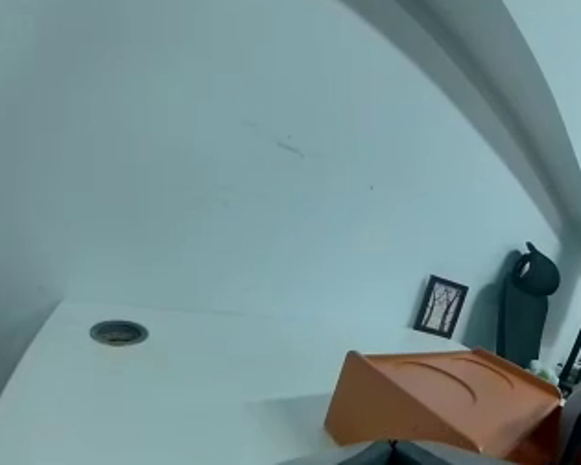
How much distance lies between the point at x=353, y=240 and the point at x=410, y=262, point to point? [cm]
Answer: About 18.9 cm.
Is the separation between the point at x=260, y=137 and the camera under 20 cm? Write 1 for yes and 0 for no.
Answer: 0
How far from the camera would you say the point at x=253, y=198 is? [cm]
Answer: Roughly 47.2 cm.
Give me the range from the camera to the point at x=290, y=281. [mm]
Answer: The depth is 518 mm.
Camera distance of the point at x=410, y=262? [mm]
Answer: Maybe 637 mm.
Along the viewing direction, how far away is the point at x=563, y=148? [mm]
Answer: Roughly 691 mm from the viewpoint.
